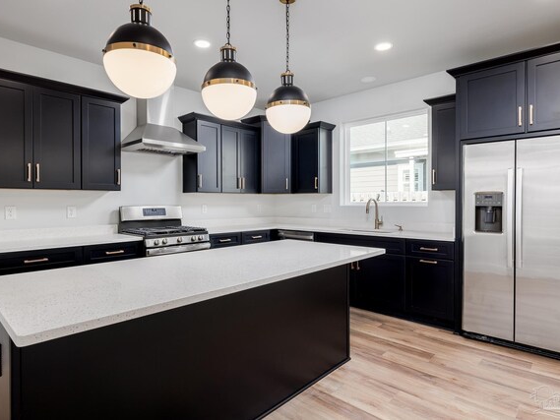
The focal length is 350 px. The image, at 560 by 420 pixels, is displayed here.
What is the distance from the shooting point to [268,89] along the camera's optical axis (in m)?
4.54

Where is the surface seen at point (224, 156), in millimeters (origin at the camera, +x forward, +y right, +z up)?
(4480, -709, 682)

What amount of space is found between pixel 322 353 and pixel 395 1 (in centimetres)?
258

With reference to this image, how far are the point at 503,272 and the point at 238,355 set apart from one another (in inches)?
95.5

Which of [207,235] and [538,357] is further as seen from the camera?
[207,235]

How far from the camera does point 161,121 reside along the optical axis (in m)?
3.89

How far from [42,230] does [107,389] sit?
2.55 meters

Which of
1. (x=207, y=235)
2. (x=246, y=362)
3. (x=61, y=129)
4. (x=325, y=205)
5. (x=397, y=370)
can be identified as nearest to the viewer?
(x=246, y=362)

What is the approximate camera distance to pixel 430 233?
12.8 feet

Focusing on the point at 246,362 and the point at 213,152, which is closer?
the point at 246,362

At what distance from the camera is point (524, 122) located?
9.57ft

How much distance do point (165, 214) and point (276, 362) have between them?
2.61 m

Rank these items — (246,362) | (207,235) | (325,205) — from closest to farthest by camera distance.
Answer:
1. (246,362)
2. (207,235)
3. (325,205)

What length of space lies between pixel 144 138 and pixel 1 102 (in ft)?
3.69

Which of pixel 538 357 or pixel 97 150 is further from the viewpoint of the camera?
pixel 97 150

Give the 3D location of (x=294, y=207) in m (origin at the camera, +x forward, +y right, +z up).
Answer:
(5.45, 0.23, 0.05)

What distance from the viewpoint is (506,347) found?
302 centimetres

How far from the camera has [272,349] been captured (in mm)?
2041

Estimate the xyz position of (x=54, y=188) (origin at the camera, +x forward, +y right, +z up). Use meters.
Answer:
(3.09, -2.02, 0.19)

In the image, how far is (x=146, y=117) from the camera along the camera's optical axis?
3.79 metres

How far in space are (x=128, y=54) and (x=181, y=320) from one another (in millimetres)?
1140

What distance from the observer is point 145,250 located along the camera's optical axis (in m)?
3.31

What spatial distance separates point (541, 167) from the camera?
9.30 ft
